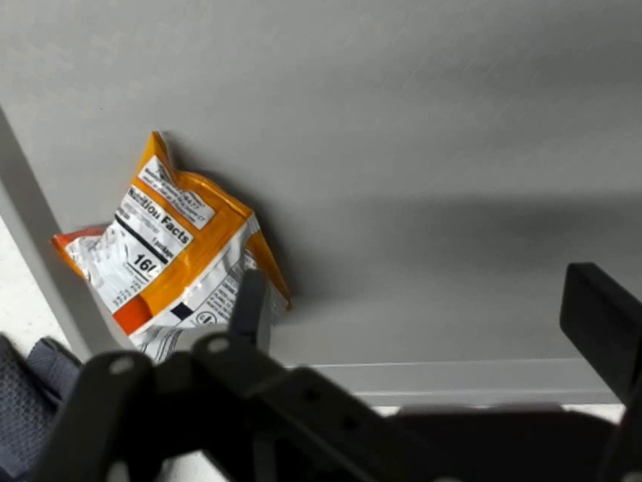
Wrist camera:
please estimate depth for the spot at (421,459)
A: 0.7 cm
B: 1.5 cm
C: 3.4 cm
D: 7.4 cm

D

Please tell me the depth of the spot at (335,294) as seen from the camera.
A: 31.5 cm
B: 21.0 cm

A

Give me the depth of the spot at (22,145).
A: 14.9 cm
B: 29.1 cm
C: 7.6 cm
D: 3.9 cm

B

